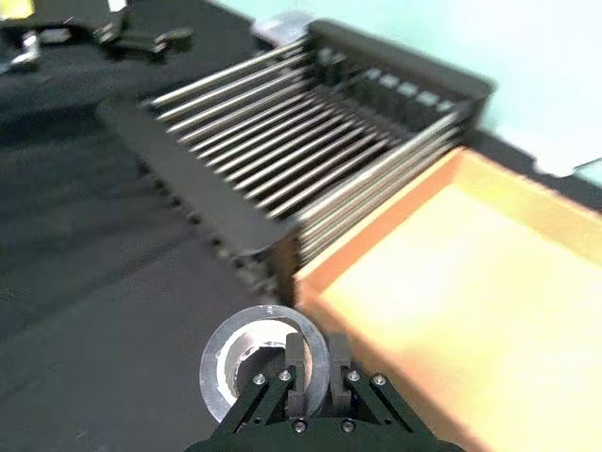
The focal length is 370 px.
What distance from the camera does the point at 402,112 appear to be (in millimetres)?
380

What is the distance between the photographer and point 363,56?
36.8 centimetres

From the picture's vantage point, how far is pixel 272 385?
0.500 ft

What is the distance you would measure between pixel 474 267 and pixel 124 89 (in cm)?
48.8

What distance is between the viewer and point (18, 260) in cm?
31.3

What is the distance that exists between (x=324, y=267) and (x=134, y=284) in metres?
0.154

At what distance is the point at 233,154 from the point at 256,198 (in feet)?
0.225

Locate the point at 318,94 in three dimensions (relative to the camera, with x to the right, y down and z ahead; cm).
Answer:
(1.8, -16.5, 44.5)

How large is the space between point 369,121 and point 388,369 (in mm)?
274

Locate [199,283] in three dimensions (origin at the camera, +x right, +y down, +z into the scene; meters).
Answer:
(-0.082, 0.041, 0.292)

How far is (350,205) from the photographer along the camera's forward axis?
0.823 feet

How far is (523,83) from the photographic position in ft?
1.183

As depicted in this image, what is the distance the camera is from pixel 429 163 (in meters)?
0.312

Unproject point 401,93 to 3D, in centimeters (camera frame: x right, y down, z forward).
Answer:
(9.5, -13.4, 36.0)

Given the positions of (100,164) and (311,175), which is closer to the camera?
(311,175)

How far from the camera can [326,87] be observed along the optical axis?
44.4 centimetres

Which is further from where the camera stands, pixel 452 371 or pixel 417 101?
pixel 417 101

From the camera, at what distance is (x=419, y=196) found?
0.316 meters

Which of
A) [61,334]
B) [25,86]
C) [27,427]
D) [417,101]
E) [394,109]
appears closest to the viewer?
[27,427]

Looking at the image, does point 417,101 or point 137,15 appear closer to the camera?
point 417,101

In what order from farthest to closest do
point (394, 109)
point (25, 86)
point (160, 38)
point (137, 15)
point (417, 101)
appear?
1. point (137, 15)
2. point (25, 86)
3. point (394, 109)
4. point (417, 101)
5. point (160, 38)

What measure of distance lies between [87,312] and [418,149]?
0.281 m

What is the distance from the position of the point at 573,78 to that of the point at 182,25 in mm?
602
